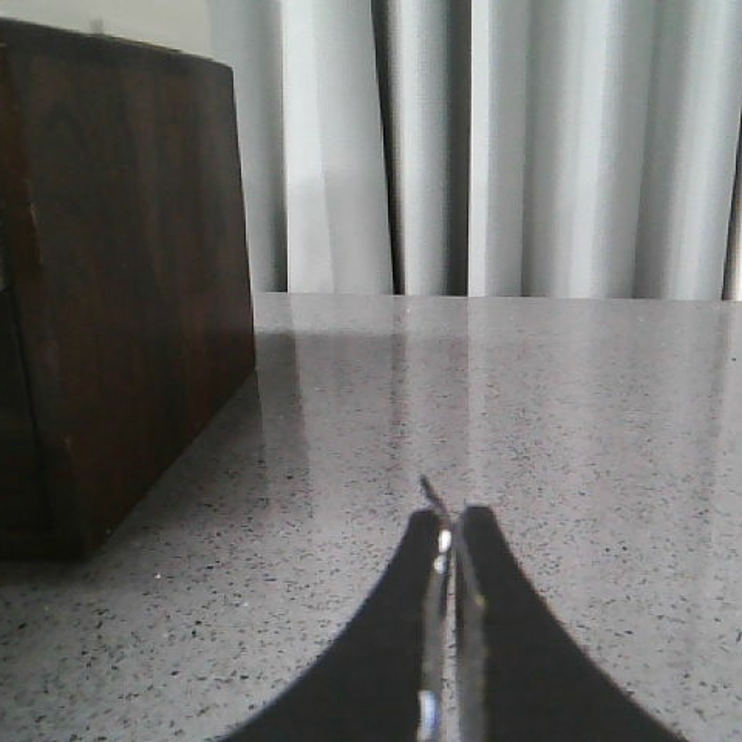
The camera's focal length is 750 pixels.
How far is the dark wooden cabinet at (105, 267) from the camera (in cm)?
31.5
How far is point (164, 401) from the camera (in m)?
0.388
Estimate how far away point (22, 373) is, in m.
0.289
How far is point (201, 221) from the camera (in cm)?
43.2
